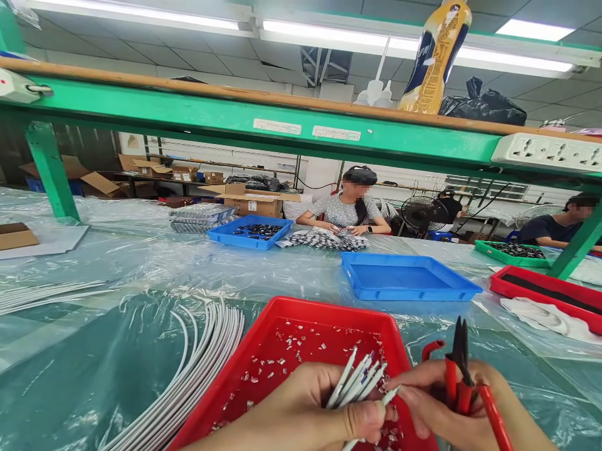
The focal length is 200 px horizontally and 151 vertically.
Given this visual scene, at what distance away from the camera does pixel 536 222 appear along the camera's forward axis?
1233 mm

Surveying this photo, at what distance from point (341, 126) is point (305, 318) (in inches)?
18.93

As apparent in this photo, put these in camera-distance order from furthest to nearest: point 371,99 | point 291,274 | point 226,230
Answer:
point 226,230
point 291,274
point 371,99

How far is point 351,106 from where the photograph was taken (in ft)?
0.893

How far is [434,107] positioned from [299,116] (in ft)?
0.700

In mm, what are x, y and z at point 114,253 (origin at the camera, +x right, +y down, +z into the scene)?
(-560, 112, 679)

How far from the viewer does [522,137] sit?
0.240 meters

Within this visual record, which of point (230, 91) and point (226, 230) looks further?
point (226, 230)

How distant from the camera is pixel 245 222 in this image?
1.083 m

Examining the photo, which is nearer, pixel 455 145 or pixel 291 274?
pixel 455 145

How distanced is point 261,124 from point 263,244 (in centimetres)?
54.7

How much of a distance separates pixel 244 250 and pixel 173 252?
8.66 inches

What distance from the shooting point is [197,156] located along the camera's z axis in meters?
3.312

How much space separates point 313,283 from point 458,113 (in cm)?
59.8

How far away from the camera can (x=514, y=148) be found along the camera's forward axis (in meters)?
0.247

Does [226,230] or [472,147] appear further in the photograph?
[226,230]

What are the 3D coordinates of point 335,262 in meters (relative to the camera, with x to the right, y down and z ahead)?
(0.126, 0.176, 0.698)

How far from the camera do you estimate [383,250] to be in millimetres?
856

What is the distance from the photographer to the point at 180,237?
0.818m

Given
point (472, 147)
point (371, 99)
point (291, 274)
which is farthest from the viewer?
point (291, 274)

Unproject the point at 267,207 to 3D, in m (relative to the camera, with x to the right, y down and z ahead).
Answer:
(-0.193, -0.142, 1.189)

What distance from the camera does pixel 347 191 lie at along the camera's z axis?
1.129m

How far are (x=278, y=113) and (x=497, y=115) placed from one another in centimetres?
37.8
